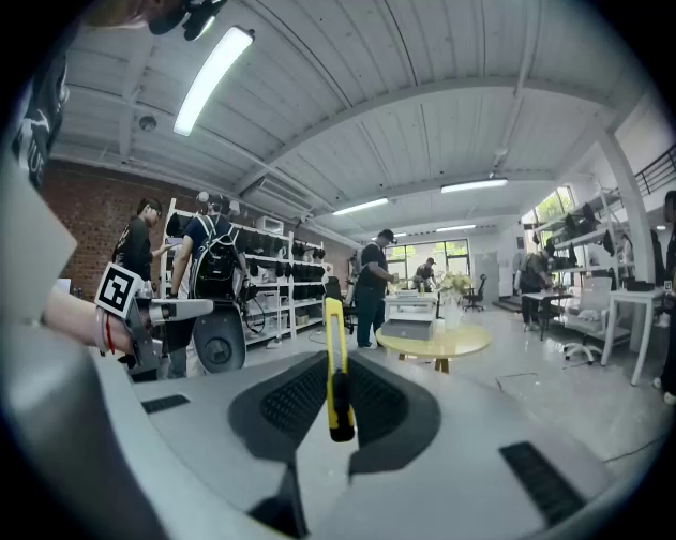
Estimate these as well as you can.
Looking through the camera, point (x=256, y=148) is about 1.98 m away.
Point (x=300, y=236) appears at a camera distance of 4.31 m.
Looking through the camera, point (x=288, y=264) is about 3.07 m away.
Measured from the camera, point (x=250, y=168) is 2.40 m away.
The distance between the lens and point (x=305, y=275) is 3.47 m.
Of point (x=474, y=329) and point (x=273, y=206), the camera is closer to point (x=474, y=329).
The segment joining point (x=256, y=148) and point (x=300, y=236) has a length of 2.52 m.
